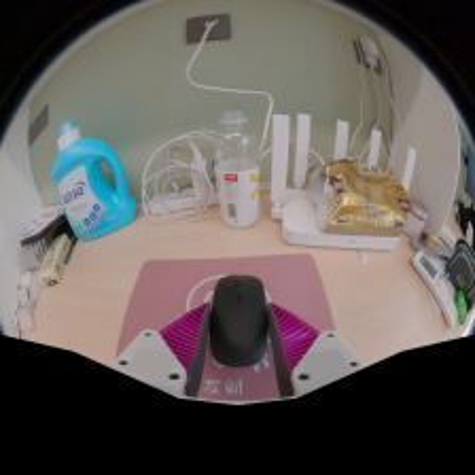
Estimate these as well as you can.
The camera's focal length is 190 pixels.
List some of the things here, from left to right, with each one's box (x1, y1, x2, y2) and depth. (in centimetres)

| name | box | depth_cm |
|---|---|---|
| pink mouse pad | [117, 254, 335, 401] | 22.8 |
| white cable | [142, 165, 214, 225] | 35.5 |
| white power strip | [151, 187, 218, 214] | 35.2 |
| clear plastic bottle | [214, 110, 259, 227] | 23.3 |
| white wifi router | [271, 115, 416, 250] | 27.2 |
| gold foil snack bag | [324, 159, 411, 238] | 22.0 |

